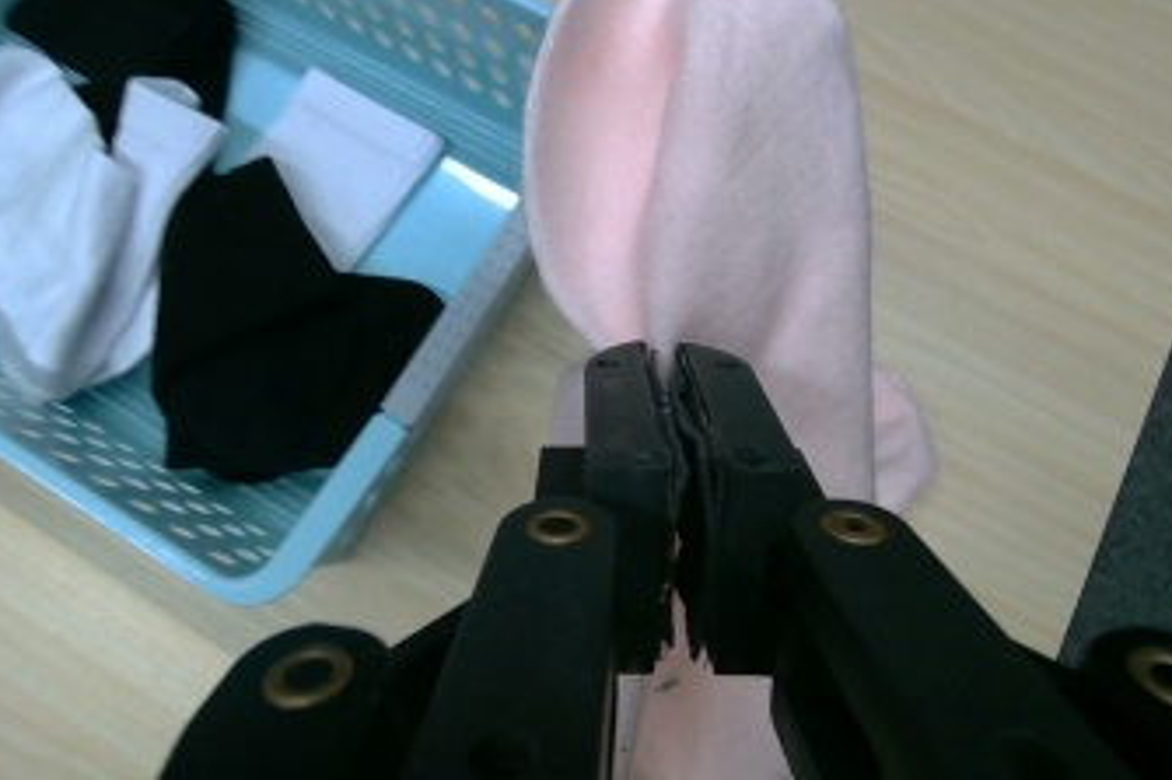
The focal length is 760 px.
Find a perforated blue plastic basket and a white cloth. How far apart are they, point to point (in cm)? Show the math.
Perforated blue plastic basket: pixel (376, 12), depth ≈ 30.5 cm
White cloth: pixel (351, 152), depth ≈ 32.3 cm
Gap in the image plane ≈ 5.4 cm
Depth gap = 32.3 − 30.5 = 1.8 cm
Total distance = √(gap in the image plane² + depth gap²) = √(5.4² + 1.8²) = 5.7 cm
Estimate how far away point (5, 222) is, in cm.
29.9
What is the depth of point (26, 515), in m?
0.293
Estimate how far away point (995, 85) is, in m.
0.339
